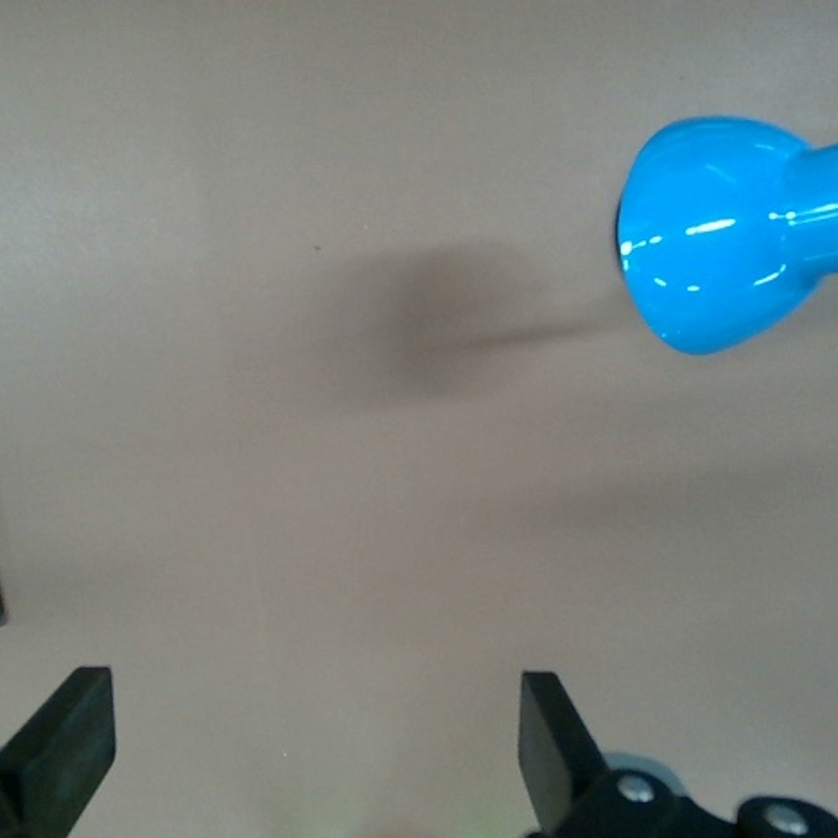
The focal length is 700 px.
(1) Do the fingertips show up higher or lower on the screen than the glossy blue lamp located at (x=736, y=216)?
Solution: lower
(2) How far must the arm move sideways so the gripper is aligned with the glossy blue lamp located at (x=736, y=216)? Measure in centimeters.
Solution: 18.2 cm to the right
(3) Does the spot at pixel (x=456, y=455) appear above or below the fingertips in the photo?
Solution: above
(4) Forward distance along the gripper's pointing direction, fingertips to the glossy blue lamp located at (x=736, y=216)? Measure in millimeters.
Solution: about 170 mm
